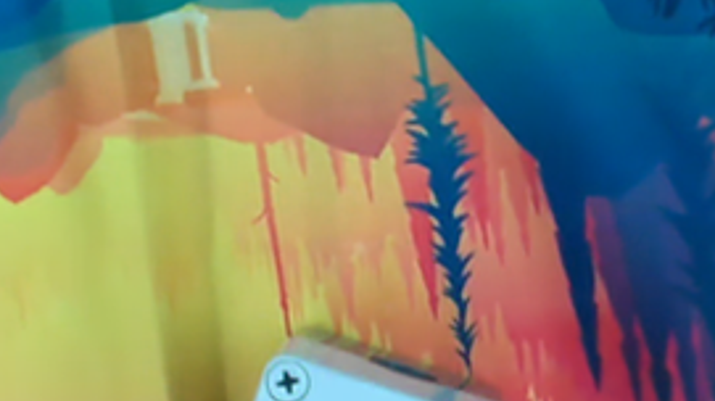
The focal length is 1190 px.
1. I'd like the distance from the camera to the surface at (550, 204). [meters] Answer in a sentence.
The distance from the camera to the surface at (550, 204) is 0.389 meters.
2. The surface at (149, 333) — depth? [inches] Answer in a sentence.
The surface at (149, 333) sits 15.4 inches from the camera.
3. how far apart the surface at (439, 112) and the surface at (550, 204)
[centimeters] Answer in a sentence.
From the surface at (439, 112) to the surface at (550, 204) it is 4.7 centimeters.
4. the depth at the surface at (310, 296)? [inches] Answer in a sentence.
In this image, the depth of the surface at (310, 296) is roughly 15.5 inches.
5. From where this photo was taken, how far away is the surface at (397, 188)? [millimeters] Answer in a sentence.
The surface at (397, 188) sits 393 millimeters from the camera.
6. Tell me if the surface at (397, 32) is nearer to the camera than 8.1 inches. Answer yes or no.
no
